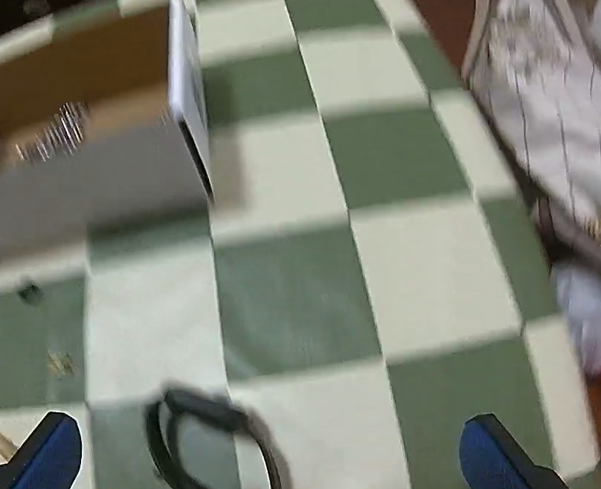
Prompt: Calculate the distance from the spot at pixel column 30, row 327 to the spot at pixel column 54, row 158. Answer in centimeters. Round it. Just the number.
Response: 10

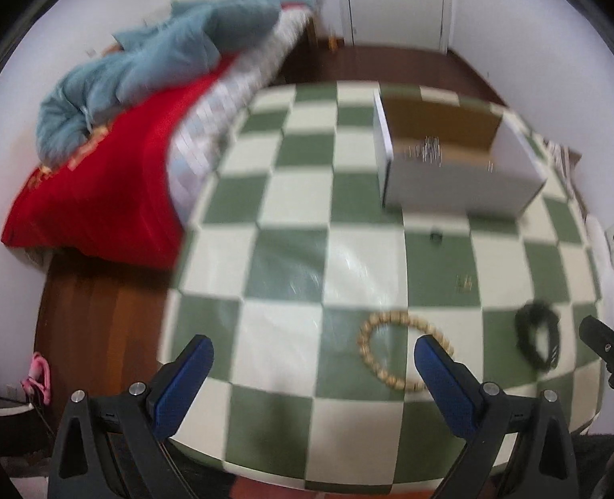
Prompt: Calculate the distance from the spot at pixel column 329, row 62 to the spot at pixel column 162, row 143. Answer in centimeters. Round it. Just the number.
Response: 168

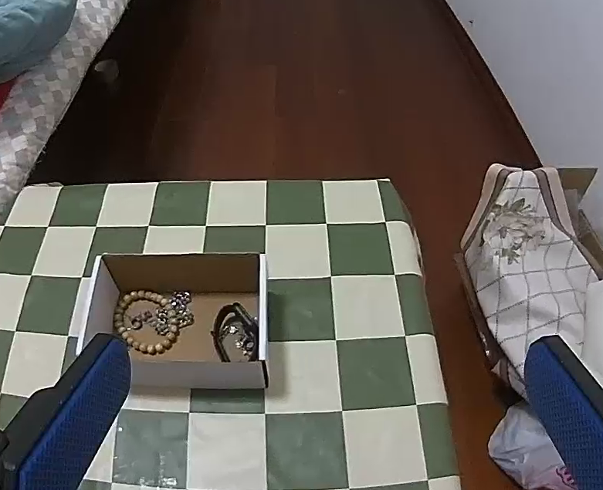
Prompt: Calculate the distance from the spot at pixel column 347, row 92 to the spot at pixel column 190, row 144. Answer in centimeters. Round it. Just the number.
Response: 57

